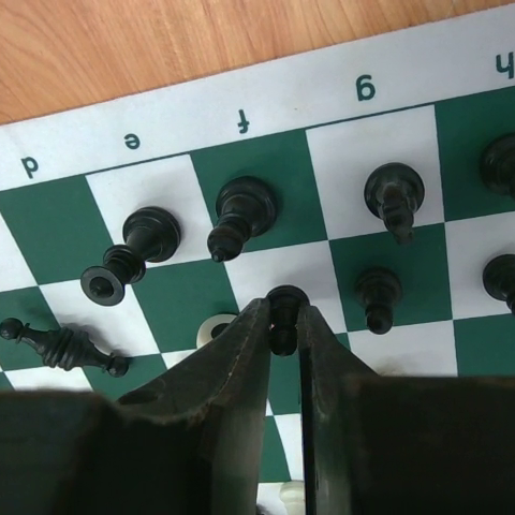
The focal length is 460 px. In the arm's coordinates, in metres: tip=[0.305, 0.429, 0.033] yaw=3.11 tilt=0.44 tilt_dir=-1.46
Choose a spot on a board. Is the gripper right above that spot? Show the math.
Board: pixel (6, 199)
Where the gripper would land: (285, 297)
Gap right in the image ≈ -0.096 m
Gap up in the image ≈ 0.032 m
Image right, in the arm's axes = (cos(yaw), sin(yaw)) = (cos(3.11), sin(3.11)) = (-1.000, 0.032)
Image up, in the arm's axes = (-sin(yaw), cos(yaw)) = (-0.032, -1.000)
Move = gap right · image right + gap up · image up = -0.096 · (-1.000, 0.032) + 0.032 · (-0.032, -1.000) = (0.095, -0.035) m
New position = tip + move = (0.305, 0.429) + (0.095, -0.035) = (0.400, 0.394) m
Distance to move = √(0.095² + (-0.035)²) = 0.101 m
Lined up (within 0.02 m)? 0.101 ≥ 0.02, so no
